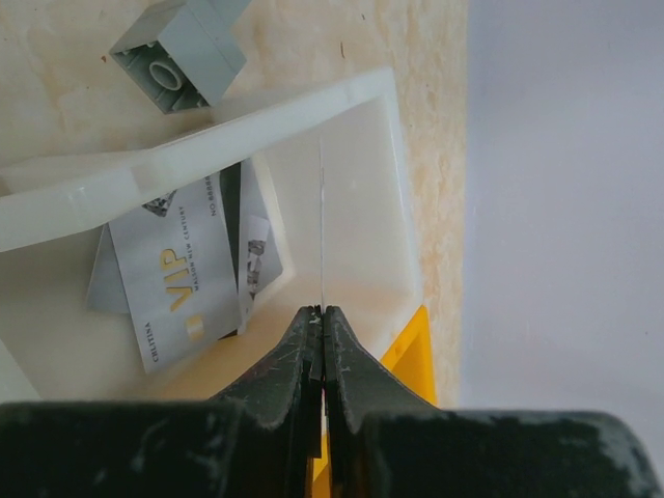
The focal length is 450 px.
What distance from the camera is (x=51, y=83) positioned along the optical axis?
155mm

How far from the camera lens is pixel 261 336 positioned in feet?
0.736

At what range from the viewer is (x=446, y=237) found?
470 millimetres

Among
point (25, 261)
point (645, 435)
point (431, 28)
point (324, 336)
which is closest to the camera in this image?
point (324, 336)

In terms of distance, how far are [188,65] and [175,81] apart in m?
0.014

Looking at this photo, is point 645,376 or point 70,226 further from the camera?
point 645,376

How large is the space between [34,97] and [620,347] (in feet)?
1.764

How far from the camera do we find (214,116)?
20.9 centimetres

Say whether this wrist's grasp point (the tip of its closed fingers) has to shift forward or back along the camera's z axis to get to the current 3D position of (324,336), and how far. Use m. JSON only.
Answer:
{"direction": "back", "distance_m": 0.037}

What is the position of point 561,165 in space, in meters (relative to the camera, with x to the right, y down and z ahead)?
(0.240, -0.087, 0.466)

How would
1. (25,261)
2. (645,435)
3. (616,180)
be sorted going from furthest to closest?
(645,435), (616,180), (25,261)

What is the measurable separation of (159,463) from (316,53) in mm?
273

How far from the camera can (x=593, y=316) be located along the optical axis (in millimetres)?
477

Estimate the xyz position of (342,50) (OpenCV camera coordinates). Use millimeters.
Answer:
(7, -129, 292)

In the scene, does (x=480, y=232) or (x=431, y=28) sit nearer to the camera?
(x=431, y=28)

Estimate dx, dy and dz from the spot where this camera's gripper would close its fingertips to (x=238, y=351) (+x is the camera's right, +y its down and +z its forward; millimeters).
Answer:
(-42, 28, 67)

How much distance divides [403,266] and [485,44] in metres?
0.373

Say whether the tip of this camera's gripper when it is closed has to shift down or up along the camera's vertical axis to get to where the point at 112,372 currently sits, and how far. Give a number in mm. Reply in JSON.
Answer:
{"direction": "down", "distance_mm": 29}

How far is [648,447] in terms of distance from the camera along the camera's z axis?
470 millimetres

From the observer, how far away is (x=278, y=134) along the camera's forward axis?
13.9 cm

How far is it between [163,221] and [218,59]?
0.221 ft

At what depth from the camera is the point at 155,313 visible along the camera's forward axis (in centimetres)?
18.6

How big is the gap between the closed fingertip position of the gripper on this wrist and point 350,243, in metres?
0.087

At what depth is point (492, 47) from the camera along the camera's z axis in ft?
1.579

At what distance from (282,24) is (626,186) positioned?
1.236ft

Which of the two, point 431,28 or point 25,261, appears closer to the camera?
point 25,261

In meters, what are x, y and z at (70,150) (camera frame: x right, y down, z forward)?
(-0.095, -0.036, 0.162)
